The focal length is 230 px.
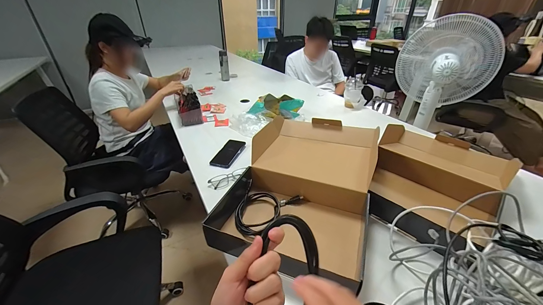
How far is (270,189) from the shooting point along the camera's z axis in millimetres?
670

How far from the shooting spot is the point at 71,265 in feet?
2.707

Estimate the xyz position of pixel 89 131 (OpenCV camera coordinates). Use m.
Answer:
(-1.052, -0.120, 1.326)

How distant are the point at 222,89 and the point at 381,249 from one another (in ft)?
4.551

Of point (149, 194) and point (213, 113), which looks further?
point (149, 194)

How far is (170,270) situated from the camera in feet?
3.862

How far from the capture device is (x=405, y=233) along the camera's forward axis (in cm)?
56.3

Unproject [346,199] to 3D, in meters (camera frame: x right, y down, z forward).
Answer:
(0.196, 0.124, 0.602)

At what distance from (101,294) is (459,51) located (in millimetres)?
1946

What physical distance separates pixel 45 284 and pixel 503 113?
2.769 m

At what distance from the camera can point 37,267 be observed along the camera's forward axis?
833mm

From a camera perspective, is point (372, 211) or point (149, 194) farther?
point (149, 194)

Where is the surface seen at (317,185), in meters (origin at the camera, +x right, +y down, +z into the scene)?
(0.126, 0.090, 0.623)

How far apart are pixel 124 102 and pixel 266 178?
90.0cm

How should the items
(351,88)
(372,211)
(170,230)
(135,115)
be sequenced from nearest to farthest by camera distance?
(372,211)
(135,115)
(351,88)
(170,230)

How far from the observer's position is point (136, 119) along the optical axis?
113.0 cm

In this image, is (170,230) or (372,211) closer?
(372,211)

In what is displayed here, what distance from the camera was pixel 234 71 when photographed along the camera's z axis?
1.873 metres

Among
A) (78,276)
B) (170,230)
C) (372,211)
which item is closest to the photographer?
(372,211)

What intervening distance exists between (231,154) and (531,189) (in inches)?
37.40

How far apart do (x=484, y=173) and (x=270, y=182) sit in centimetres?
72.0

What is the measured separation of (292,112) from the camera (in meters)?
1.094

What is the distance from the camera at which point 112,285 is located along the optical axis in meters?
0.860
